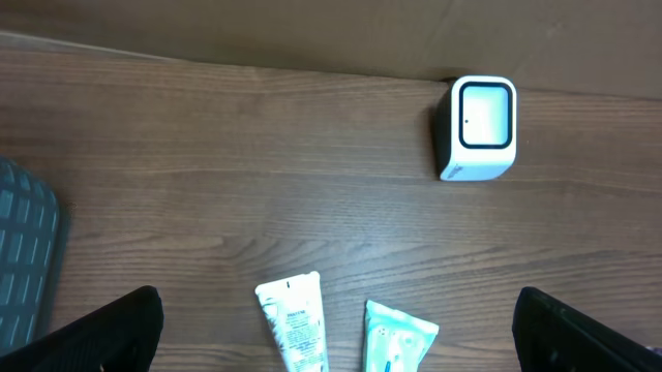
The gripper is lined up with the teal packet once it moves 0.080m to the right and 0.253m down.
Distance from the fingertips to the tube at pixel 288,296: 0.306m.
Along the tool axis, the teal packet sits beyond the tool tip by 0.202m.
